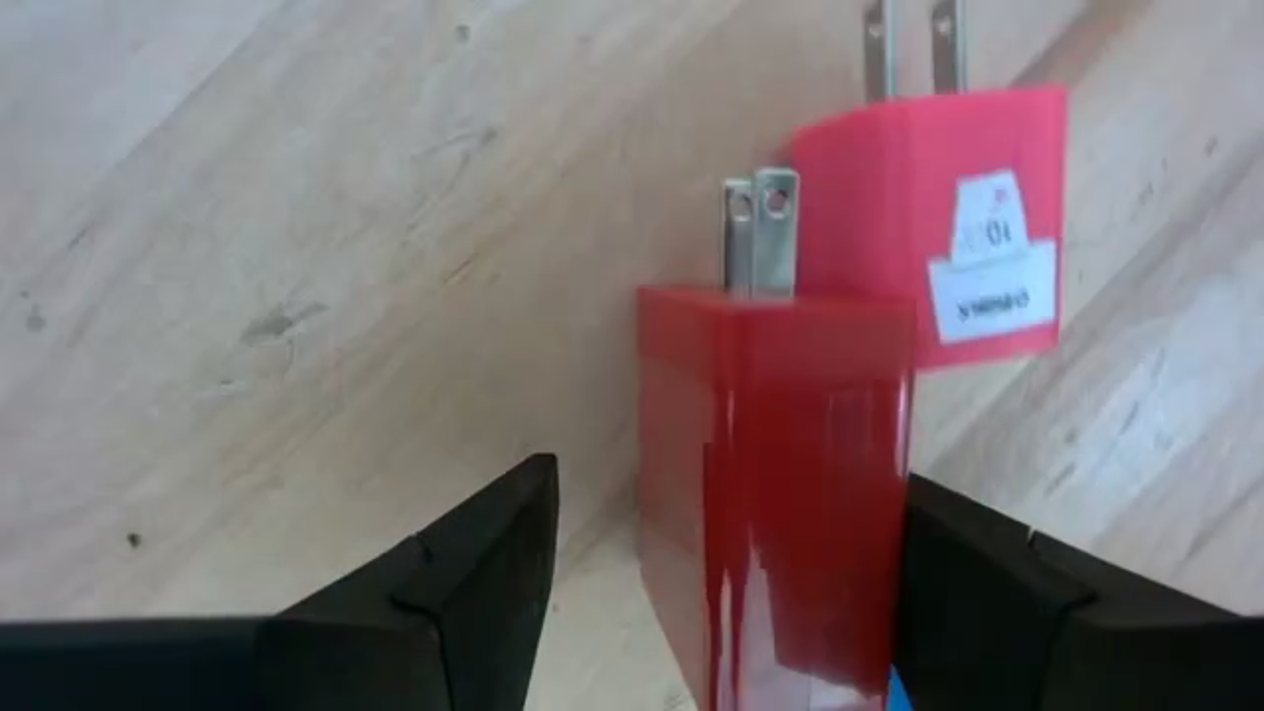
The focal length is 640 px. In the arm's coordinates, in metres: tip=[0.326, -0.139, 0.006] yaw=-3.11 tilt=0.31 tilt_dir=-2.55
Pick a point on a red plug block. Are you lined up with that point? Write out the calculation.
Red plug block: at (779, 455)
Spot straight below the gripper: (696, 473)
Offset right in the picture: about -0.002 m
Offset up in the picture: about 0.013 m
Picture right, in the arm's axes = (cos(yaw), sin(yaw)) = (cos(-3.11), sin(-3.11)) = (-1.000, -0.032)
Picture up, in the arm's axes = (-sin(yaw), cos(yaw)) = (0.032, -1.000)
Move = offset right * picture right + offset up * picture up = -0.002 * (-1.000, -0.032) + 0.013 * (0.032, -1.000) = (0.002, -0.013) m
New position = tip + move = (0.326, -0.139) + (0.002, -0.013) = (0.328, -0.152) m
Distance to move = sqrt(0.002^2 + (-0.013)^2) = 0.013 m
Lined up (within 0.02 m)? 0.013 < 0.02, so yes
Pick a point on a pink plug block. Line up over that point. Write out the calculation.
Pink plug block: at (948, 218)
Spot straight below the gripper: (696, 473)
Offset right in the picture: about 0.029 m
Offset up in the picture: about 0.042 m
Picture right, in the arm's axes = (cos(yaw), sin(yaw)) = (cos(-3.11), sin(-3.11)) = (-1.000, -0.032)
Picture up, in the arm's axes = (-sin(yaw), cos(yaw)) = (0.032, -1.000)
Move = offset right * picture right + offset up * picture up = 0.029 * (-1.000, -0.032) + 0.042 * (0.032, -1.000) = (-0.028, -0.043) m
New position = tip + move = (0.326, -0.139) + (-0.028, -0.043) = (0.298, -0.182) m
Distance to move = sqrt((-0.028)^2 + (-0.043)^2) = 0.051 m
Lined up already (within 0.02 m)? 0.051 >= 0.02, so no
